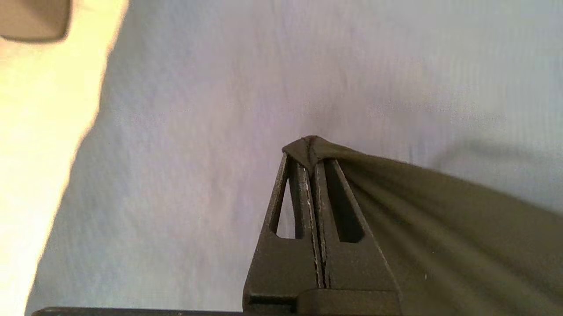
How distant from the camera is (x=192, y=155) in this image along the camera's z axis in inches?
9.69

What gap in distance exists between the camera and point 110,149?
244 millimetres

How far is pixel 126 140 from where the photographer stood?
0.24 meters

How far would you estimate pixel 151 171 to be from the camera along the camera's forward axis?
24.3 centimetres
